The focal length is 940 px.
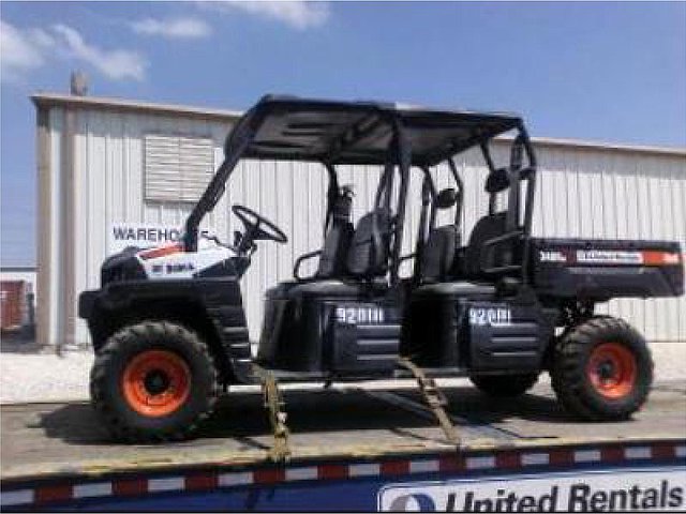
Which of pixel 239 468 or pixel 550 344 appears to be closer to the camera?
pixel 239 468

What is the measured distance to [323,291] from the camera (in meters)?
6.11

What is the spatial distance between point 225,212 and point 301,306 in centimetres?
1045

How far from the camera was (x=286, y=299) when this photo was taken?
6359 millimetres

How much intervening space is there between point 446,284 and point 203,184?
34.5 feet

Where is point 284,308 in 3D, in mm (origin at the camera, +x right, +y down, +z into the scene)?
(-396, 353, 6367)

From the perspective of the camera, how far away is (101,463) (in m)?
4.29

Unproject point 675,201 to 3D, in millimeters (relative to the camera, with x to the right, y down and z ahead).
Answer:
(7117, -1180, 20078)

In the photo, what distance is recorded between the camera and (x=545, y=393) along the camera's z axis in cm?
810

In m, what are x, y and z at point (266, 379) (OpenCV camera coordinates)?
(-0.47, 0.75, 5.72)

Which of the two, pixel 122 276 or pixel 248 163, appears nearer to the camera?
pixel 122 276

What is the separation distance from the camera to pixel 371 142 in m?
7.15

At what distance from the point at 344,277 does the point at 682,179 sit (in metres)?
15.7

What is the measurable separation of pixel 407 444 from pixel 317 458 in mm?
593

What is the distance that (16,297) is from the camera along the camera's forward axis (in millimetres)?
25812

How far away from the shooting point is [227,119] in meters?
16.5

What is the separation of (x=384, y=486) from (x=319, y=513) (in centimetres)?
35

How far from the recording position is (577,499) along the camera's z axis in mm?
4777

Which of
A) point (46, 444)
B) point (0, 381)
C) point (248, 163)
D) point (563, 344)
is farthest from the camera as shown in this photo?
point (248, 163)

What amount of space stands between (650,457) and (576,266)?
191 cm

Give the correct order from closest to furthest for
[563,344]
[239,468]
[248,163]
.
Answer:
1. [239,468]
2. [563,344]
3. [248,163]

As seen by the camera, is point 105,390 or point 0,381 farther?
point 0,381

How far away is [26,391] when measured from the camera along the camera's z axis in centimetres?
1262
